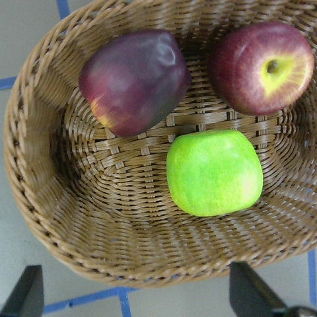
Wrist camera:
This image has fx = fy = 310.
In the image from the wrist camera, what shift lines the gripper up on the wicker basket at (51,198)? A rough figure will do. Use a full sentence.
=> The in-plane displacement between the gripper axis and the wicker basket at (51,198) amounts to 64mm to the left and 15mm up.
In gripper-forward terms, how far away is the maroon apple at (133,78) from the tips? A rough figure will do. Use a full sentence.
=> Counting only the direction the gripper points, the maroon apple at (133,78) is ahead of the jaw tips by 72mm.
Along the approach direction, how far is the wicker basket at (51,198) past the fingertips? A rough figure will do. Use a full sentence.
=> Along the tool axis, the wicker basket at (51,198) sits beyond the tool tip by 102mm.
